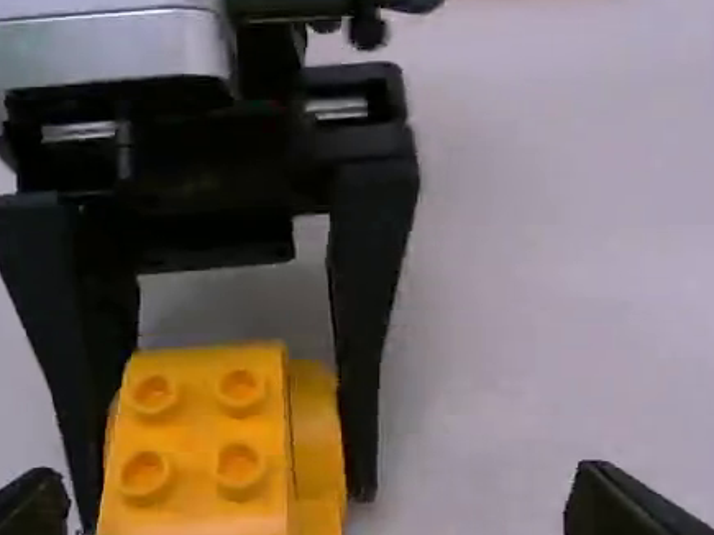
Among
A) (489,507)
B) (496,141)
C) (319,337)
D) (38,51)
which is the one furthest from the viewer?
(496,141)

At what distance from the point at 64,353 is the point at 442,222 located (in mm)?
151

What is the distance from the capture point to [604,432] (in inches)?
7.22

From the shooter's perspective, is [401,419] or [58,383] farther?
[401,419]

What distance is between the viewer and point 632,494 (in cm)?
8.1

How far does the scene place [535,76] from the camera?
333 millimetres

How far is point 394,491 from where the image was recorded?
170 mm

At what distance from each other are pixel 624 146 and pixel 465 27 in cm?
13.8

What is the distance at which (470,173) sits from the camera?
0.896ft

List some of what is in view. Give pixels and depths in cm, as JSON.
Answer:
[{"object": "four-stud block", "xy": [209, 438], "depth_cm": 11.7}]

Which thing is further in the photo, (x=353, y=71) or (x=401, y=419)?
(x=401, y=419)

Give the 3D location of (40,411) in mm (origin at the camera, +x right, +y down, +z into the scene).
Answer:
(-96, 43, 188)

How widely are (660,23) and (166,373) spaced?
1.203ft

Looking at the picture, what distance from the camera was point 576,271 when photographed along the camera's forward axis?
23.0 centimetres

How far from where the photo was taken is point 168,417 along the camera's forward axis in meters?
0.119

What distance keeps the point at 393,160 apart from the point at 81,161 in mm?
73

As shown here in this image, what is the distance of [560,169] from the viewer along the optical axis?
0.899 ft

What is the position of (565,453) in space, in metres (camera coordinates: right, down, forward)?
(0.057, 0.051, 0.179)
